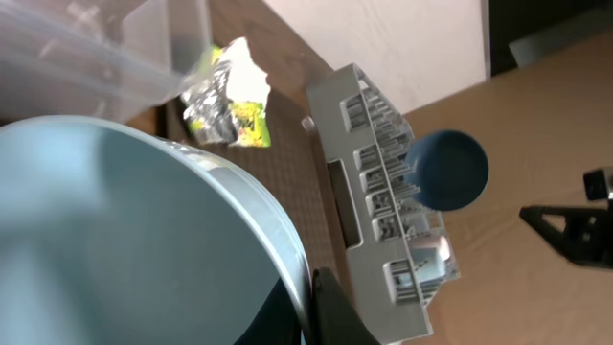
The physical width of the small light-blue bowl comes out to 0.170 meters.
